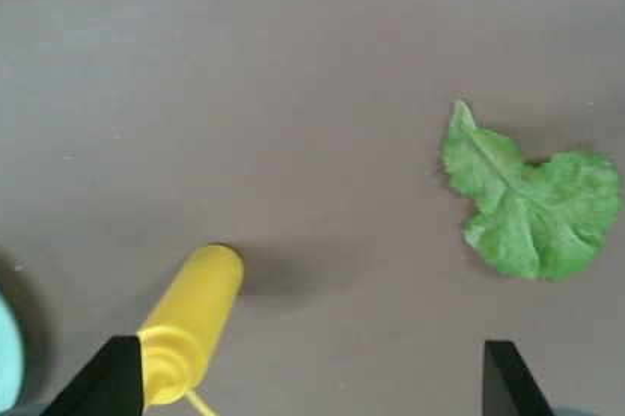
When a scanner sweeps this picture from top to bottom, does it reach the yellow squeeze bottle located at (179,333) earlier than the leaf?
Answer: No.
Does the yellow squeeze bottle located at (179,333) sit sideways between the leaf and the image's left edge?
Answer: Yes.
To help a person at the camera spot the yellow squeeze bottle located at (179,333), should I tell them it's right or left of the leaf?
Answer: Left.
